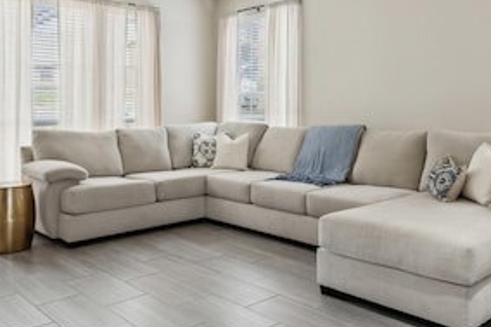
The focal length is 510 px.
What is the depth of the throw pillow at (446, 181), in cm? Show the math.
Edge pixels: (446, 155), (446, 202)
True span ≈ 33.0 cm
Span in the image = 202 − 155 = 47 px
Depth = focal length × true span / span in the image = 510 × 33.0 / 47 = 358.1 cm
